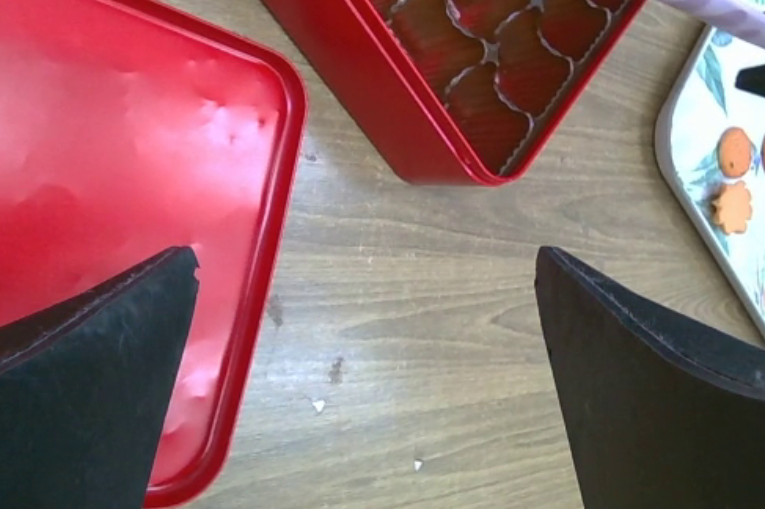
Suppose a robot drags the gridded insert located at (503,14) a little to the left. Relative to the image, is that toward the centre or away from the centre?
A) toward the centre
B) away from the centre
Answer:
A) toward the centre
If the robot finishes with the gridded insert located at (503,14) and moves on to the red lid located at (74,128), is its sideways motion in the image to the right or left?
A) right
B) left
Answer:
B) left
